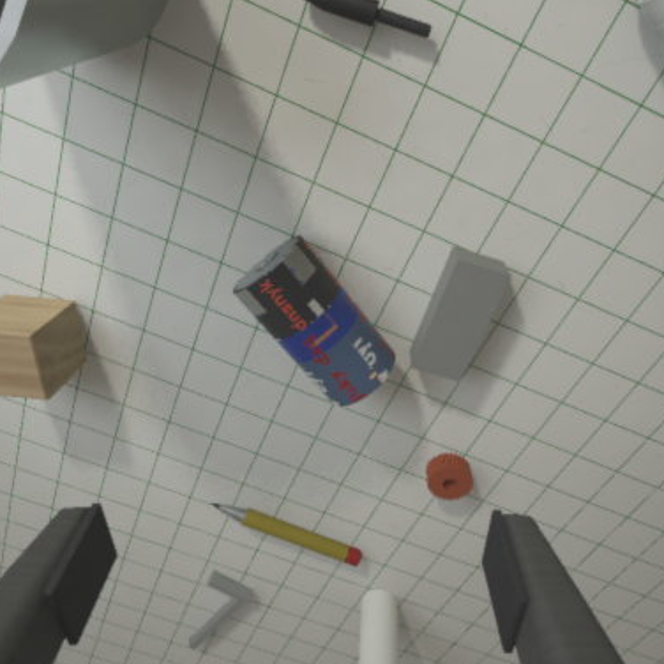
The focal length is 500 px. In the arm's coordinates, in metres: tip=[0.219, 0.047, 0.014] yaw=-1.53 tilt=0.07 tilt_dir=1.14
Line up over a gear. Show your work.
Gear: at (449, 477)
Going straight down, the gripper lands at: (336, 327)
Offset right in the image ≈ 0.051 m
Offset up in the image ≈ -0.088 m
Image right, in the arm's axes = (cos(yaw), sin(yaw)) = (cos(-1.53), sin(-1.53)) = (0.041, -0.999)
Image up, in the arm's axes = (-sin(yaw), cos(yaw)) = (0.999, 0.041)
Move = offset right × image right + offset up × image up = 0.051 × (0.041, -0.999) + (-0.088) × (0.999, 0.041) = (-0.086, -0.055) m
Target = tip + move = (0.219, 0.047) + (-0.086, -0.055) = (0.133, -0.008) m
Length of the move = √((-0.086)² + (-0.055)²) = 0.102 m
Lined up before moving (within 0.02 m)? 0.102 ≥ 0.02, so no
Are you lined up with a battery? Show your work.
Battery: at (316, 322)
Going straight down, the gripper lands at: (336, 327)
Offset right in the image ≈ -0.007 m
Offset up in the image ≈ 0.003 m
Image right, in the arm's axes = (cos(yaw), sin(yaw)) = (cos(-1.53), sin(-1.53)) = (0.041, -0.999)
Image up, in the arm's axes = (-sin(yaw), cos(yaw)) = (0.999, 0.041)
Move = offset right × image right + offset up × image up = -0.007 × (0.041, -0.999) + 0.003 × (0.999, 0.041) = (0.003, 0.007) m
Target = tip + move = (0.219, 0.047) + (0.003, 0.007) = (0.222, 0.054) m
Length of the move = √(0.003² + 0.007²) = 0.008 m
Lined up (within 0.02 m)? 0.008 < 0.02, so yes
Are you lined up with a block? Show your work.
Block: at (458, 313)
Going straight down, the gripper lands at: (336, 327)
Offset right in the image ≈ 0.045 m
Offset up in the image ≈ 0.000 m
Image right, in the arm's axes = (cos(yaw), sin(yaw)) = (cos(-1.53), sin(-1.53)) = (0.041, -0.999)
Image up, in the arm's axes = (-sin(yaw), cos(yaw)) = (0.999, 0.041)
Move = offset right × image right + offset up × image up = 0.045 × (0.041, -0.999) + 0.000 × (0.999, 0.041) = (0.002, -0.045) m
Target = tip + move = (0.219, 0.047) + (0.002, -0.045) = (0.221, 0.002) m
Length of the move = √(0.002² + (-0.045)²) = 0.045 m
Lined up (within 0.02 m)? 0.045 ≥ 0.02, so no
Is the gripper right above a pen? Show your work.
Pen: at (294, 534)
Going straight down, the gripper lands at: (336, 327)
Offset right in the image ≈ -0.025 m
Offset up in the image ≈ -0.138 m
Image right, in the arm's axes = (cos(yaw), sin(yaw)) = (cos(-1.53), sin(-1.53)) = (0.041, -0.999)
Image up, in the arm's axes = (-sin(yaw), cos(yaw)) = (0.999, 0.041)
Move = offset right × image right + offset up × image up = -0.025 × (0.041, -0.999) + (-0.138) × (0.999, 0.041) = (-0.139, 0.019) m
Target = tip + move = (0.219, 0.047) + (-0.139, 0.019) = (0.080, 0.066) m
Length of the move = √((-0.139)² + 0.019²) = 0.140 m
Lined up (within 0.02 m)? 0.140 ≥ 0.02, so no
